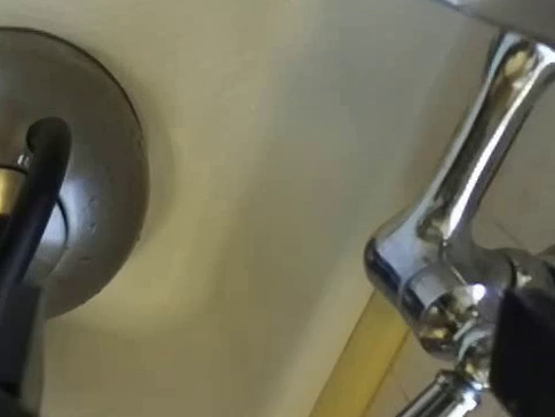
### Length of the straight line joining point (505, 189) and point (422, 235)? Report lengths in cm. Round it. Digits only.
16

### Point (238, 256) and point (518, 189): which is further from the camera?
point (238, 256)

### i need the depth for point (512, 46)
Report lengths in cm. Round it. Digits only.
29

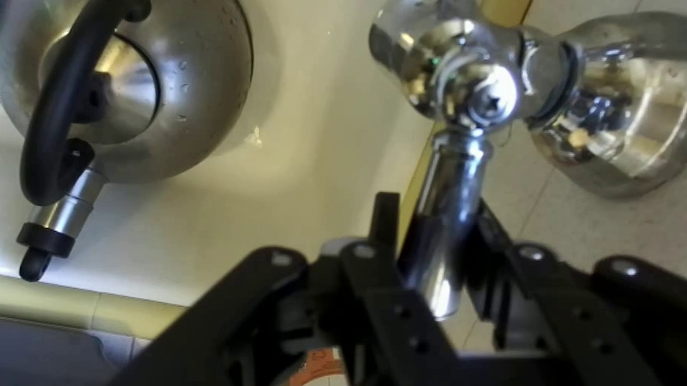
### Length of the straight line joining point (497, 315) and the metal kettle at pixel (132, 58)? Report lengths in cm. Round it. Digits only.
29

### Point (411, 372) and point (358, 204): which is further from the camera?
point (358, 204)

### i need the depth for the metal kettle at pixel (132, 58)
Report lengths in cm. Round it. Digits only.
34

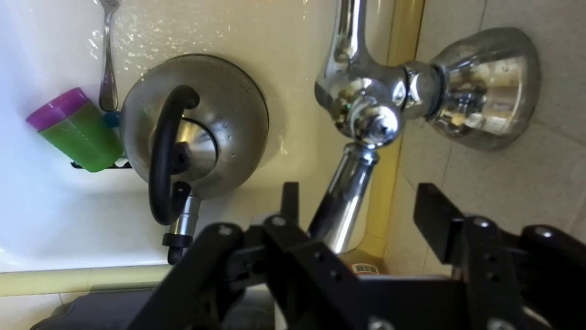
### Length of the straight line joining the metal kettle at pixel (228, 114) and point (31, 125)? Report lengths in cm. Round it. Digits only.
29

### The chrome lever handle at pixel (344, 197) and the metal kettle at pixel (228, 114): which is further from the camera?
metal kettle

### i need the depth for point (511, 220)
Report lengths in cm. Round it. Digits only.
19

